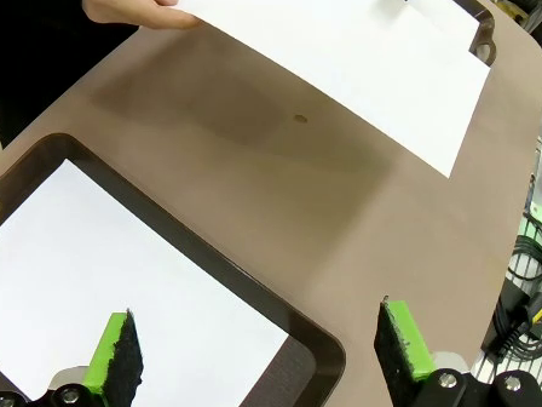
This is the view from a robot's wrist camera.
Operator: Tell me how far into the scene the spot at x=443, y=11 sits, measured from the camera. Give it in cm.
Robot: about 71.7 cm
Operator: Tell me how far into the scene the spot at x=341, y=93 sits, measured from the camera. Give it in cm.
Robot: about 35.3 cm
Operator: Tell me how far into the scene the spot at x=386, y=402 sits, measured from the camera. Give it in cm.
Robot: about 44.3 cm
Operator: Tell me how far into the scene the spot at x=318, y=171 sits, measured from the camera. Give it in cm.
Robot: about 51.8 cm
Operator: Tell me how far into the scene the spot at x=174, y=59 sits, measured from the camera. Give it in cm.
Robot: about 51.5 cm
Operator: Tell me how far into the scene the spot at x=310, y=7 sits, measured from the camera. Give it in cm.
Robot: about 37.0 cm
